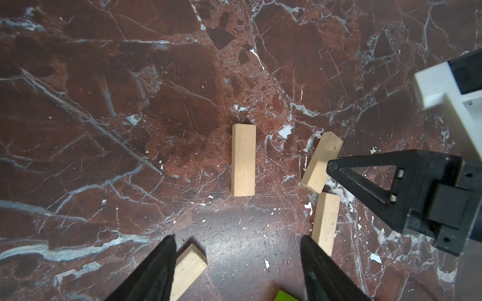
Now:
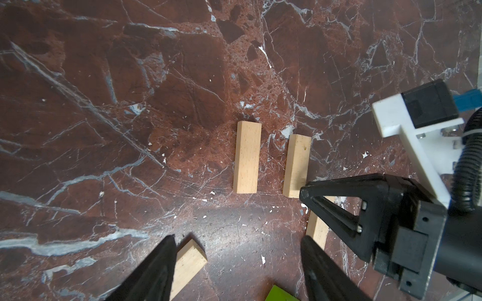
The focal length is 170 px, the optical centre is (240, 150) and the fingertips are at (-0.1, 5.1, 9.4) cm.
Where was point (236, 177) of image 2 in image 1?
[233, 180]
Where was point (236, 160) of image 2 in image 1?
[232, 163]
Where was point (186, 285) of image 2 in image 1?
[188, 289]
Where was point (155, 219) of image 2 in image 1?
[155, 224]
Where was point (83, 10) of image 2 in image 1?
[82, 33]
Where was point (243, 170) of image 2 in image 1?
[240, 173]
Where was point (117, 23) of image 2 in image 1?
[112, 42]
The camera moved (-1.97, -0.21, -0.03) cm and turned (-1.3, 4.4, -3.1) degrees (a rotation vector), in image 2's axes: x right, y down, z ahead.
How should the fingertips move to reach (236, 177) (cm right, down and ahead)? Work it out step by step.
In image 1: (233, 180)
Lens distortion: small
Corrected for the turn = (233, 180) rotated by (1.3, -4.4, 3.1) degrees = (218, 175)
Parallax in x = 218 − 236 = -18 px
Pixels from centre = 218 − 240 = -22 px
Depth = (focal length × move right − pixels from centre × move ahead) / parallax = (170 × (-1.97) − (-22) × (-0.03)) / (-18) = (-334.9 − 0.66) / (-18) = -335.56 / (-18) = 18.6 cm
Right of the camera = (x − centre x) × depth / focal length = (236 − 240) × 18.6 / 170 = -0.4 cm
Down from the camera = (y − centre y) × depth / focal length = (177 − 150) × 18.6 / 170 = 3.0 cm
Offset = (right, down, depth) − fingertips = (-0.4, 3.0, 18.6) − (-0.1, 5.1, 9.4) = (-0.3, -2.1, 9.2) cm
Is that point where the fingertips would close? no
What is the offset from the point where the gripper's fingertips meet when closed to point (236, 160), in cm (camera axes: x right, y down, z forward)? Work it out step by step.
In image 1: (232, 163)
Lens distortion: small
Corrected for the turn = (232, 163) rotated by (1.3, -4.4, 3.1) degrees = (218, 158)
Parallax in x = 218 − 236 = -18 px
Pixels from centre = 218 − 240 = -22 px
Depth = (focal length × move right − pixels from centre × move ahead) / parallax = (170 × (-1.97) − (-22) × (-0.03)) / (-18) = (-334.9 − 0.66) / (-18) = -335.56 / (-18) = 18.6 cm
Right of the camera = (x − centre x) × depth / focal length = (236 − 240) × 18.6 / 170 = -0.4 cm
Down from the camera = (y − centre y) × depth / focal length = (160 − 150) × 18.6 / 170 = 1.1 cm
Offset = (right, down, depth) − fingertips = (-0.4, 1.1, 18.6) − (-0.1, 5.1, 9.4) = (-0.3, -4.0, 9.2) cm
Is that point where the fingertips would close? no
